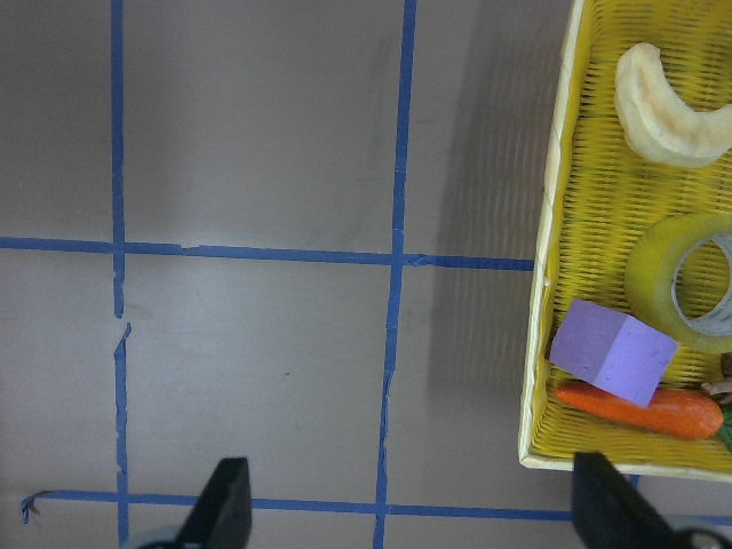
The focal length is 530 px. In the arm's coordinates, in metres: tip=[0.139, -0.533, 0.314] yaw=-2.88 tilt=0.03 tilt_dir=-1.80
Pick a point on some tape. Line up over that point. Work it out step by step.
Tape: pixel (657, 260)
Where the gripper would land: (380, 310)
Gap right in the picture ≈ 0.225 m
Gap up in the picture ≈ 0.043 m
Picture right, in the arm's axes = (cos(yaw), sin(yaw)) = (cos(-2.88), sin(-2.88)) = (-0.966, -0.259)
Picture up, in the arm's axes = (-sin(yaw), cos(yaw)) = (0.259, -0.966)
Move = gap right × picture right + gap up × picture up = 0.225 × (-0.966, -0.259) + 0.043 × (0.259, -0.966) = (-0.206, -0.100) m
Target = tip + move = (0.139, -0.533) + (-0.206, -0.100) = (-0.067, -0.633) m
Length of the move = √((-0.206)² + (-0.100)²) = 0.229 m
Lined up before the move (within 0.02 m)? 0.229 ≥ 0.02, so no
